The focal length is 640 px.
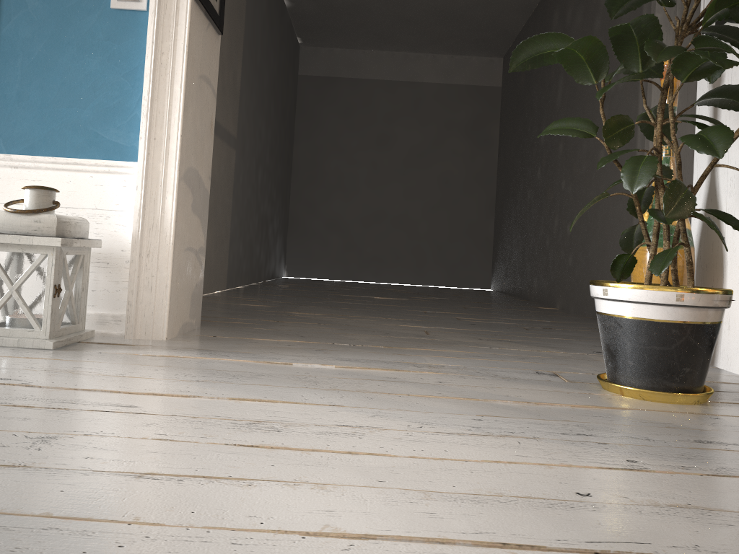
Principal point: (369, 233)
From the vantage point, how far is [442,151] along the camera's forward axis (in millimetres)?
8224

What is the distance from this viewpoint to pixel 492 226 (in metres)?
8.18

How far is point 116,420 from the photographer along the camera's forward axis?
116 centimetres

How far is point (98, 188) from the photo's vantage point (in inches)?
86.3

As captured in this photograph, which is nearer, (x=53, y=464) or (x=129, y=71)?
(x=53, y=464)

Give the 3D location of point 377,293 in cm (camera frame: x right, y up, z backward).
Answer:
(7, -54, -565)

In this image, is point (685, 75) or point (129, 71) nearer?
point (685, 75)

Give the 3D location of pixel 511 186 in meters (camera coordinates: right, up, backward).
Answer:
(1.61, 0.53, -7.26)

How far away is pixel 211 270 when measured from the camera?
14.5ft

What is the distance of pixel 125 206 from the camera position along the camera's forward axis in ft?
7.18

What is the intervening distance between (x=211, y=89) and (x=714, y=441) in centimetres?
205

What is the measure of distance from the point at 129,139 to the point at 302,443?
1488 mm

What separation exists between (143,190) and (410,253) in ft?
20.3

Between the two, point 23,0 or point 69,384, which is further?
point 23,0

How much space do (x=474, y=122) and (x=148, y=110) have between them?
6.52m

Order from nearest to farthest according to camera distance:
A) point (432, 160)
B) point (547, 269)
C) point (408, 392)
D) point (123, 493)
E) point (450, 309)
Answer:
point (123, 493) → point (408, 392) → point (450, 309) → point (547, 269) → point (432, 160)

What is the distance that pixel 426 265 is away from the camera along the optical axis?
8169 millimetres

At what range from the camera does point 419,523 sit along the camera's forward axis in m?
0.77

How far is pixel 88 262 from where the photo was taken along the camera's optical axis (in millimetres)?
2082

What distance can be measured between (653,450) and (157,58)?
188 cm

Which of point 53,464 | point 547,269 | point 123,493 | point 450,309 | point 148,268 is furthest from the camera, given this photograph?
point 547,269

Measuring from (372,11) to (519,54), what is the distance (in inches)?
206

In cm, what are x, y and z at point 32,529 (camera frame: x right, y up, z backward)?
(-37, -33, -70)
